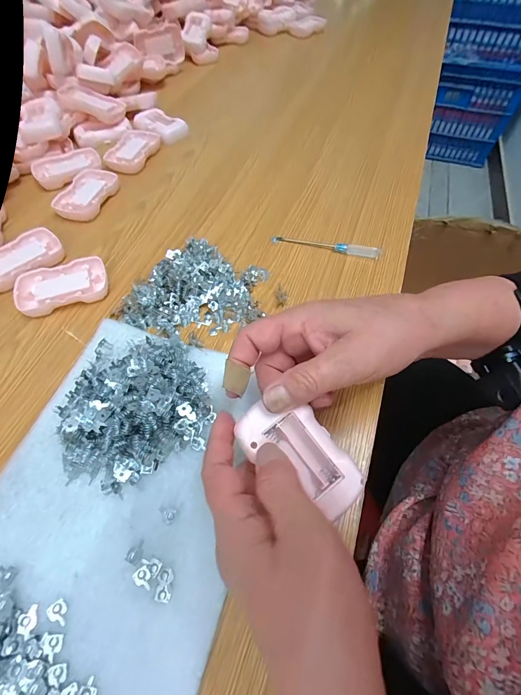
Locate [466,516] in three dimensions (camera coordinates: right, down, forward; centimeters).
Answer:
(15.0, 12.3, 23.8)

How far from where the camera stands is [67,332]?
12.77 inches

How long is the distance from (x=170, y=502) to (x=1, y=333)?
0.246 m

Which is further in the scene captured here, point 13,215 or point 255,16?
point 255,16

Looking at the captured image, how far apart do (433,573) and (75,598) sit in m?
0.247

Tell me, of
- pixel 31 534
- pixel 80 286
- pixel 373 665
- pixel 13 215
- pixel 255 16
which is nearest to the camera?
pixel 373 665

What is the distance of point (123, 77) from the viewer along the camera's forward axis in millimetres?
571

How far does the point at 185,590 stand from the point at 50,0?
2.946 feet

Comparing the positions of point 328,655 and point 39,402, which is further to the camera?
point 39,402

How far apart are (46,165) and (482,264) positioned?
1026 mm

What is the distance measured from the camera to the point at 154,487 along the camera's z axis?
0.242 metres

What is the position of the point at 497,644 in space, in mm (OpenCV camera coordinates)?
(136, 170, 187)

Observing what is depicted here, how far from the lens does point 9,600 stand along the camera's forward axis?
20.6 cm

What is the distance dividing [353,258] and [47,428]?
0.351m

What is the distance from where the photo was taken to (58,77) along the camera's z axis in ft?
1.629

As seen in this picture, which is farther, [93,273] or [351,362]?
[93,273]

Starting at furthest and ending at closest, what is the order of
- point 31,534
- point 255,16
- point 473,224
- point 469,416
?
point 473,224
point 255,16
point 469,416
point 31,534

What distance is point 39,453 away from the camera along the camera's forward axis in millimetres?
255

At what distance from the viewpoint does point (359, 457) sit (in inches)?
10.33

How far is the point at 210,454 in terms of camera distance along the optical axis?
0.208 metres

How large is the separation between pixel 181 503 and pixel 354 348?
0.539 feet

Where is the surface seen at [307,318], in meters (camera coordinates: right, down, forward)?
(0.031, -0.019, 0.214)

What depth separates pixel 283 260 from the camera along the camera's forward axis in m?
0.382
